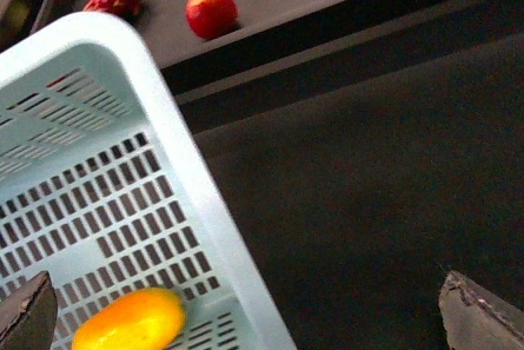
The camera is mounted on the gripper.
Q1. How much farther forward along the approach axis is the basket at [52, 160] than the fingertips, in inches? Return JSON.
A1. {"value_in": 12.7}

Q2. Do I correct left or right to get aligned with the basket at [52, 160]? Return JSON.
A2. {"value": "left"}

